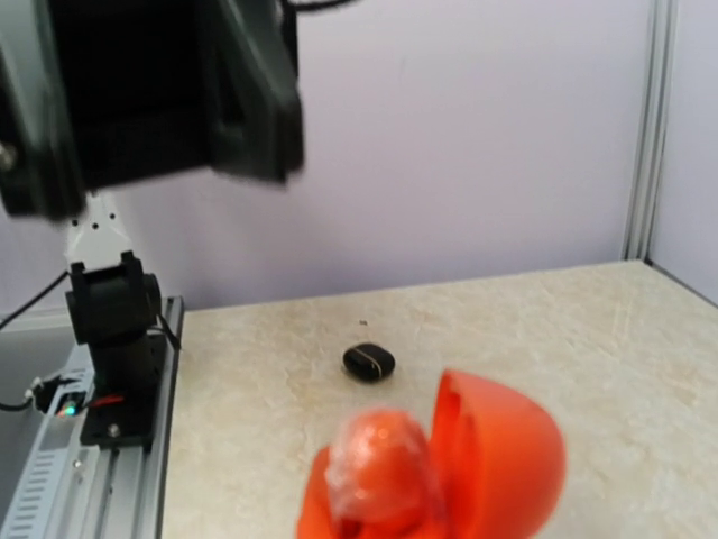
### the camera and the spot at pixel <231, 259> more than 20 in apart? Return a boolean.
true

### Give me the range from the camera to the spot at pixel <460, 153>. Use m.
around 0.795 m

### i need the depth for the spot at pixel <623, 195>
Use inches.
around 35.0 in

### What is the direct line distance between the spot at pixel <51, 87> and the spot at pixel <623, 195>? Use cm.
around 94.9 cm

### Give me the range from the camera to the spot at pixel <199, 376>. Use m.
around 0.604 m

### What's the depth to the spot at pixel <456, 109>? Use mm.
around 770 mm

